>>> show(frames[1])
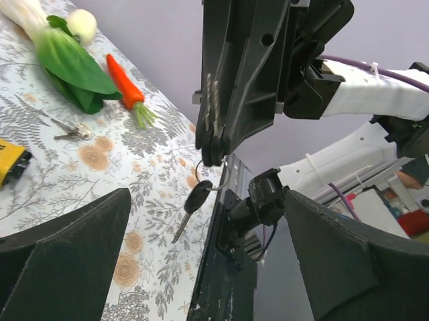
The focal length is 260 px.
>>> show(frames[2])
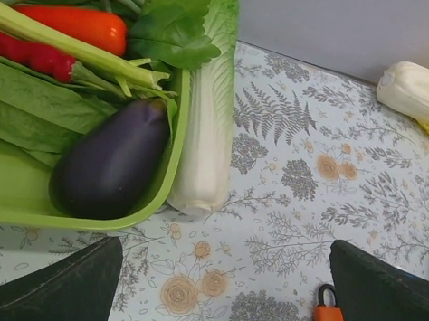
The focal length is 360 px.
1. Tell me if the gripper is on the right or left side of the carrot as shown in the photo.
Right
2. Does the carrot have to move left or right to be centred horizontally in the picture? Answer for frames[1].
Right
